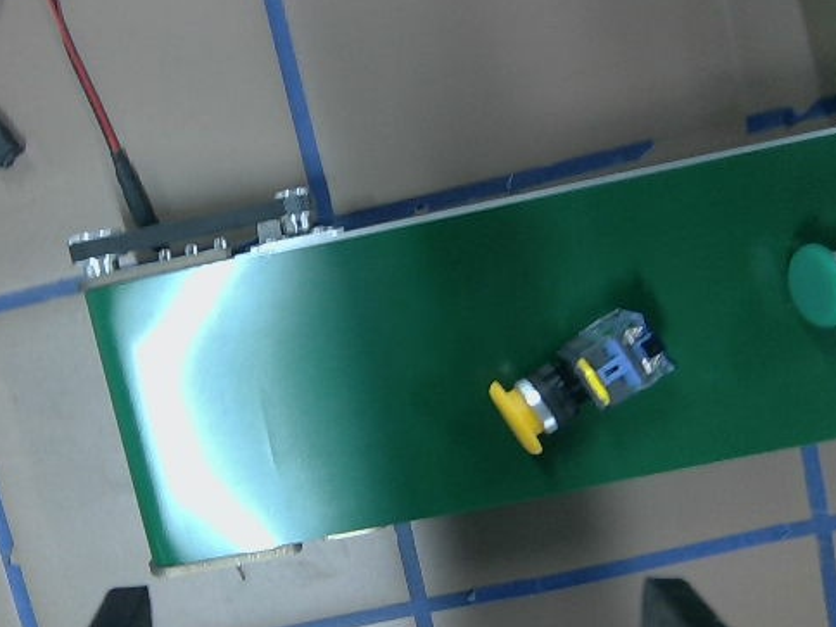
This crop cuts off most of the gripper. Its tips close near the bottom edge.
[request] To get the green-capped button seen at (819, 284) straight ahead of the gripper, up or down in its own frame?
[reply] up
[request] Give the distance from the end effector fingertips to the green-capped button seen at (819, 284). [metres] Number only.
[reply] 0.306
